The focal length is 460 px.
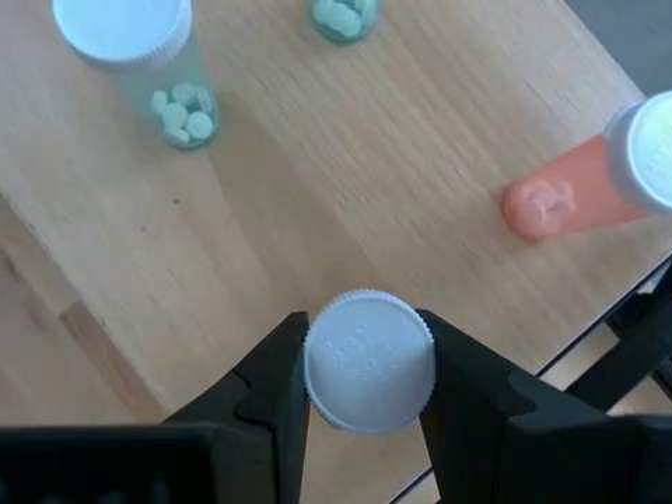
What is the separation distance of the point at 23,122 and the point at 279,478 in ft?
0.48

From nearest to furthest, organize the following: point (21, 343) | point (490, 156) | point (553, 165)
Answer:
point (553, 165), point (490, 156), point (21, 343)

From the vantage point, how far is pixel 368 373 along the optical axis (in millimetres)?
86

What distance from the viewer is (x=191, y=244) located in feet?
0.48

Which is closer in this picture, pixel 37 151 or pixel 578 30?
pixel 37 151

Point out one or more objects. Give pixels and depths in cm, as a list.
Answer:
- white cap (368, 360): 8.6 cm

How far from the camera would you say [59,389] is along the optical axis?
10.84 inches

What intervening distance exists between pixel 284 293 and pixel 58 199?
0.262ft

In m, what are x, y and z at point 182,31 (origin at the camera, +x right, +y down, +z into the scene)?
(-0.032, -0.046, 0.092)

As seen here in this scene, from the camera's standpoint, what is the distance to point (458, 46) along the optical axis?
162mm

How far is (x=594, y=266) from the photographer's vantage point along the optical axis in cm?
15.8

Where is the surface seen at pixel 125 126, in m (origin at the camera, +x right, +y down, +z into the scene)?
(-0.070, -0.042, 0.148)

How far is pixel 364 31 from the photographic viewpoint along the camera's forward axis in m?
0.16

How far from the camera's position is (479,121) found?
0.16m

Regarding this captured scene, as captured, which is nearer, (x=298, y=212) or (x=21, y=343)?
(x=298, y=212)

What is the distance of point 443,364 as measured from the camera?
8.1 centimetres

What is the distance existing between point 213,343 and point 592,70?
163 millimetres

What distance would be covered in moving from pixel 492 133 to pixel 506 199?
2.4 cm
